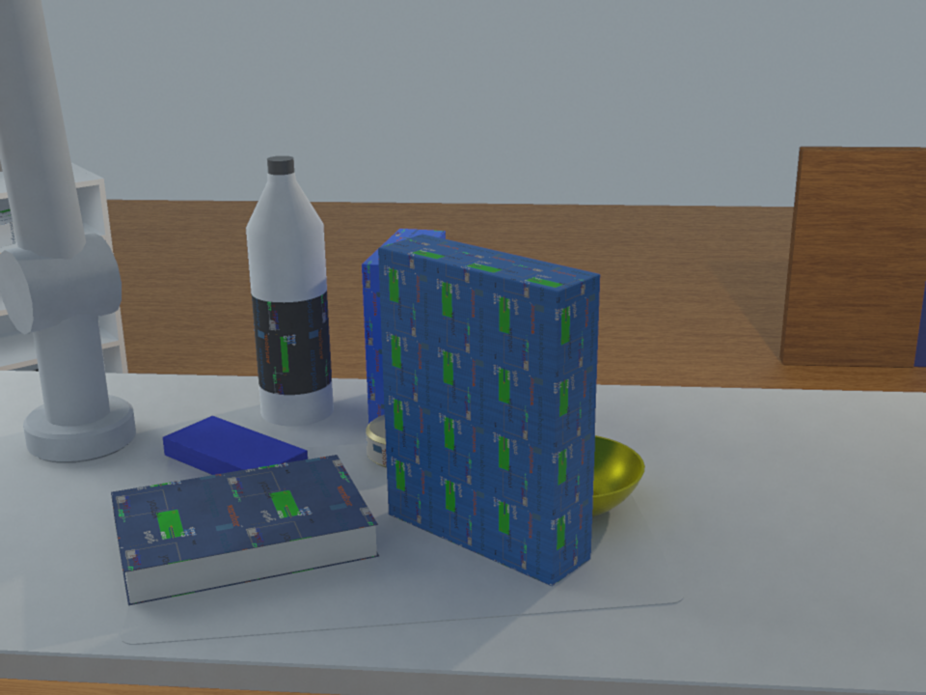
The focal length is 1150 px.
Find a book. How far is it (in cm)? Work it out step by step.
Location: (239, 528)
Endpoints: (118, 548), (368, 507)
Size in the image = √((368 − 118)² + (548 − 507)²) = 253 px
Real size ≈ 23.1 cm
Distance = focal length × real size / size in the image = 1150 × 23.1 / 253 = 105.0 cm
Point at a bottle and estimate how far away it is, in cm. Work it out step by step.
Location: (289, 301)
Endpoints: (279, 155), (300, 425)
Size in the image = √((300 − 279)² + (425 − 155)²) = 271 px
Real size ≈ 31.7 cm
Distance = focal length × real size / size in the image = 1150 × 31.7 / 271 = 134.5 cm
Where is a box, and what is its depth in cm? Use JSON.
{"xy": [227, 447], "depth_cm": 125.8}
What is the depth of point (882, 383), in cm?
352.3
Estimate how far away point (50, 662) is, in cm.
95.7
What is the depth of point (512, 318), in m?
0.98
